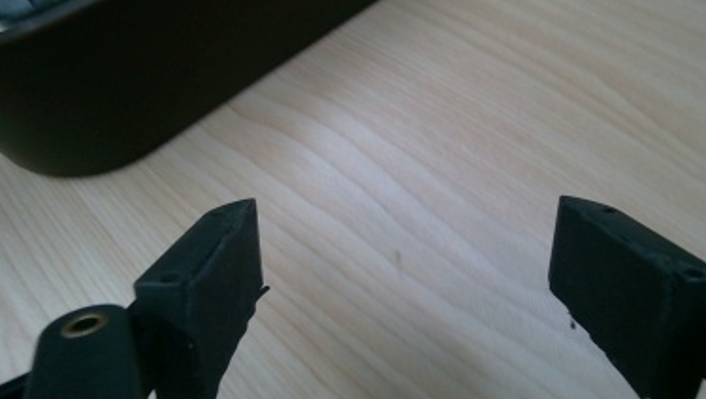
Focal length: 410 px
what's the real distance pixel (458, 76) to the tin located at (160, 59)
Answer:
12.7 cm
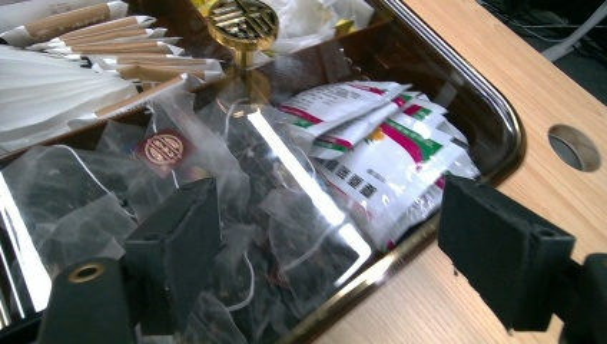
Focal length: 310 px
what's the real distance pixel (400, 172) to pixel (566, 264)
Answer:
10.5 cm
